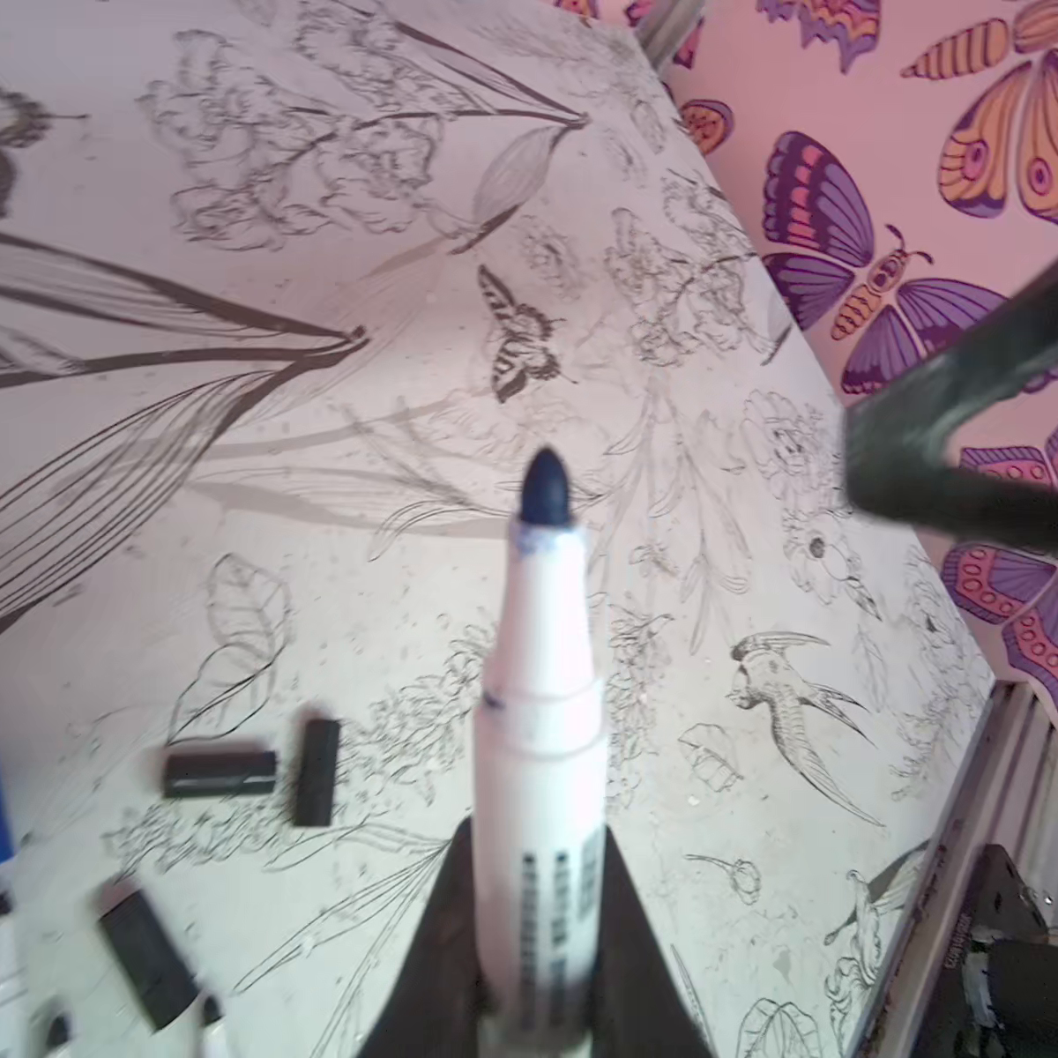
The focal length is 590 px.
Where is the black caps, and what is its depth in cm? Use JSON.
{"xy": [219, 774], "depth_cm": 19.8}
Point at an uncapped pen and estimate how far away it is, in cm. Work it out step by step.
Location: (543, 697)
Edge pixels: (472, 751), (607, 754)
Span in the image = √((607 − 472)² + (754 − 751)²) = 135 px
Real span ≈ 1.3 cm
Distance from the camera = focal length × real span ÷ span in the image = 590 × 1.3 ÷ 135 = 5.7 cm
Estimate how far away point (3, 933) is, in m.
0.16
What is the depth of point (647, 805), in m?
0.30
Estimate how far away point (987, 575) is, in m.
0.59
